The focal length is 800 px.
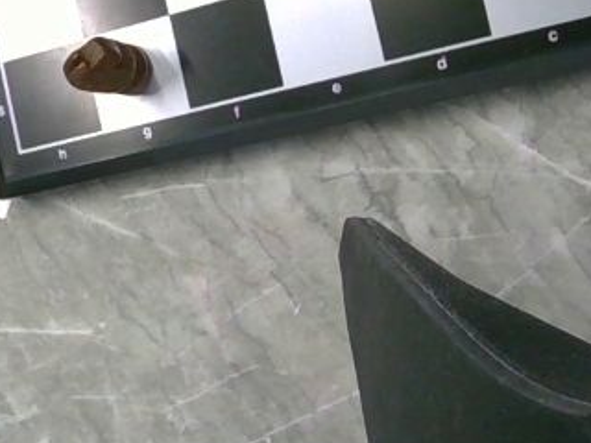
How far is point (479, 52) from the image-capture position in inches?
9.50

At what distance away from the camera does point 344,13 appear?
245mm

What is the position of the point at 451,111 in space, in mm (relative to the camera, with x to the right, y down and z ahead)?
(48, -35, 261)

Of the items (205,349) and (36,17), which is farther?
(205,349)

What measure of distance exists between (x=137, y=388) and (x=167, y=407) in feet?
0.04

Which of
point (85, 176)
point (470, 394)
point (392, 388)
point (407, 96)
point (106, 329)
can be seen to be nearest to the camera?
point (470, 394)

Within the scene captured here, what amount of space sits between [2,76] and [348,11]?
0.396ft

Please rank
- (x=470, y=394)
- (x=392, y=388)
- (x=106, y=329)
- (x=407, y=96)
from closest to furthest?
(x=470, y=394), (x=392, y=388), (x=407, y=96), (x=106, y=329)

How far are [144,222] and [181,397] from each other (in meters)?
0.06

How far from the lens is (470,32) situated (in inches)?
9.48

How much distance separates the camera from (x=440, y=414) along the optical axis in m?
0.09

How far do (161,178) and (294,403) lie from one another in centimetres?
8.9

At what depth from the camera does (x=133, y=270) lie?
0.28m

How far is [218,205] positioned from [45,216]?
6.6 cm

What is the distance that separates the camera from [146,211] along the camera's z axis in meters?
0.28

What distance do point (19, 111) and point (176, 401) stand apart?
11.6 cm

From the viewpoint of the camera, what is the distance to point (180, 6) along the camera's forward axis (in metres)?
0.25

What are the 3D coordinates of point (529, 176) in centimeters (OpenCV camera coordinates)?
(7.1, -1.5, 26.0)

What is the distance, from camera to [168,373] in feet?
0.94

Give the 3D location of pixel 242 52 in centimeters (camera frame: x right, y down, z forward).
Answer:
(-1.7, -5.4, 25.1)

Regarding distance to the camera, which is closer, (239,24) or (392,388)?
(392,388)

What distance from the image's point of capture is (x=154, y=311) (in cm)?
28.5
